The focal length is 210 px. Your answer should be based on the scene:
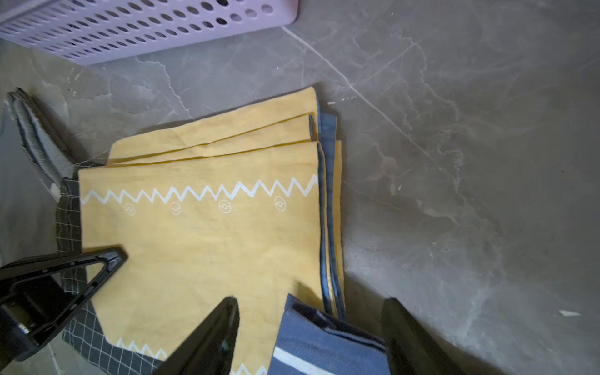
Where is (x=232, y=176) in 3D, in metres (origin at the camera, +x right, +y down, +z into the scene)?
(-0.060, -0.009, 0.173)

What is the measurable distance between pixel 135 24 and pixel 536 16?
0.30 meters

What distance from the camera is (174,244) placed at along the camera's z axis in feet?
0.64

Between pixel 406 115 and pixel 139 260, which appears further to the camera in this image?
pixel 139 260

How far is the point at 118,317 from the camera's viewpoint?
21.4 centimetres

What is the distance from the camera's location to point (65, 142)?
30.0cm

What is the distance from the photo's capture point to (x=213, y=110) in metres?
0.21

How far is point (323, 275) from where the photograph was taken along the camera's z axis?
0.15 metres

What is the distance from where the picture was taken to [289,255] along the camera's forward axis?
6.24 inches

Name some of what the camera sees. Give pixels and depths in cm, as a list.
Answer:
- blue striped pillowcase [324,344]: 13.8 cm

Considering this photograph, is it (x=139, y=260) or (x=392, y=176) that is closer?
(x=392, y=176)

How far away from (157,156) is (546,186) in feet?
0.97

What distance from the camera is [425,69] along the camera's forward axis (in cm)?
14.7

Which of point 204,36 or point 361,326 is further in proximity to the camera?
point 204,36

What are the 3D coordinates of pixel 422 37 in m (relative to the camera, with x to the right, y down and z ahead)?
(0.082, -0.099, 0.148)

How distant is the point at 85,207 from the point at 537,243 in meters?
0.37

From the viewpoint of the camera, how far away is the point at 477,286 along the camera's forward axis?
0.435 ft
